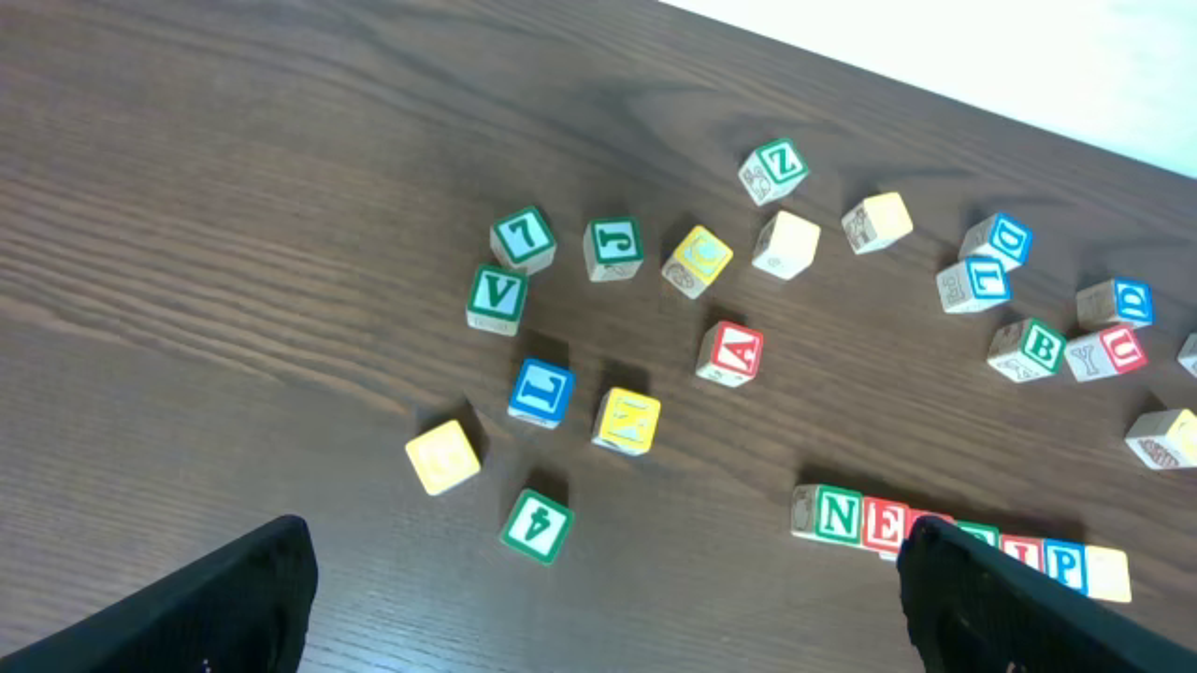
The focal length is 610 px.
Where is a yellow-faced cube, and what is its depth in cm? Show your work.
Pixel: (442, 457)
Endpoints: (416, 472), (469, 445)
Size in the image = sqrt((469 - 416)**2 + (472 - 445)**2) = 59 px
Real size ~ 3.0 cm
Distance from the camera = focal length * real size / size in the image = 610 * 3.0 / 59 = 31.0 cm
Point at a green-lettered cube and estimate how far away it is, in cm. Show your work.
Pixel: (537, 524)
Endpoints: (511, 513), (563, 539)
Size in the image = sqrt((563 - 511)**2 + (539 - 513)**2) = 58 px
Real size ~ 3.1 cm
Distance from the camera = focal length * real size / size in the image = 610 * 3.1 / 58 = 32.6 cm
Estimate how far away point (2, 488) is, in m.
0.308
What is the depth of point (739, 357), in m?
0.366
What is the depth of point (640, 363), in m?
0.386
